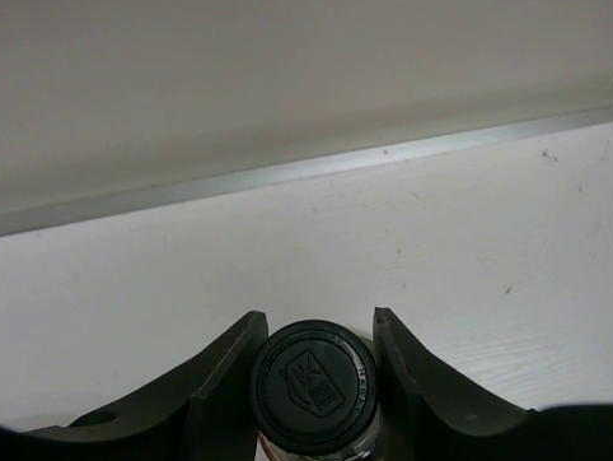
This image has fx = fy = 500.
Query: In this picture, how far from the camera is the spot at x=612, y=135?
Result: 46.0 centimeters
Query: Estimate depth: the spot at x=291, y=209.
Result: 45.4 centimeters
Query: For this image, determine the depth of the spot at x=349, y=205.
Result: 45.1 centimeters
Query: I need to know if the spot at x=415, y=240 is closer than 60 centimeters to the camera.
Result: Yes
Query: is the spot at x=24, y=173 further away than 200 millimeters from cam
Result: Yes
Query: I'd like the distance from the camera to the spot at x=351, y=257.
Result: 42.9 centimeters
